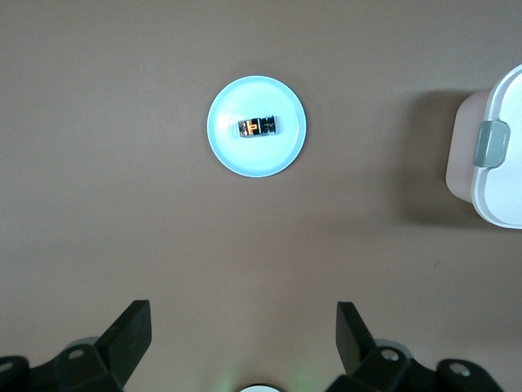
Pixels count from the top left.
**Question:** The blue plate at column 253, row 97 less wide than 30 centimeters?
**Answer:** yes

**Question:** Give me the range from the camera to the blue plate at column 253, row 97.
**Answer:** 58.9 centimeters

